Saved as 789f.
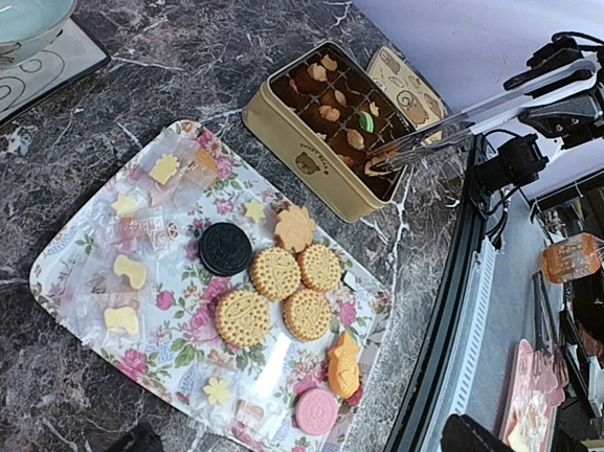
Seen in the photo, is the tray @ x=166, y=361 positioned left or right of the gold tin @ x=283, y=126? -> left
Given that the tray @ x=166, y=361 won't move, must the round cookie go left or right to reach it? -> left
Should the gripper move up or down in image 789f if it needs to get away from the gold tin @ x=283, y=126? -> down
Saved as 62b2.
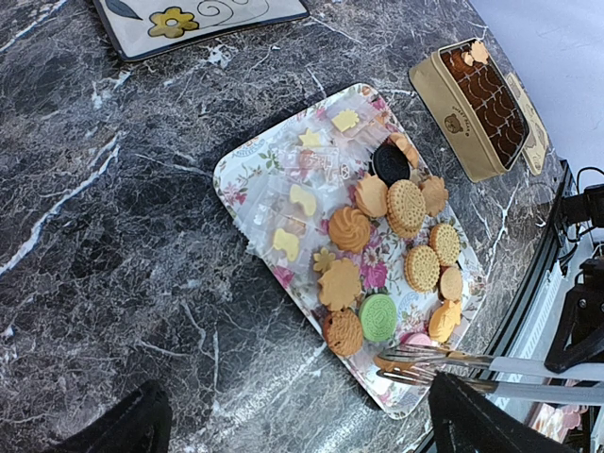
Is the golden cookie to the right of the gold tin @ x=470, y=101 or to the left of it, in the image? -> left
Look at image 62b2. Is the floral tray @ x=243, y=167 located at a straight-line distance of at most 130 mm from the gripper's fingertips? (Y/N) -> N
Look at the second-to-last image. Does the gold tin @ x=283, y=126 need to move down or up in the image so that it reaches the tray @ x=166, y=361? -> down
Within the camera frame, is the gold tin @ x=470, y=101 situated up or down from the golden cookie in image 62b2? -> up
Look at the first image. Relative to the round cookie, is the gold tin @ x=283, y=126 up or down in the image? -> up
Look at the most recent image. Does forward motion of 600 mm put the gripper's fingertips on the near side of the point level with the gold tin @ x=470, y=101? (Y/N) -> N
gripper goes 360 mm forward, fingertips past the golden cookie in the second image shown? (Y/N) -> Y
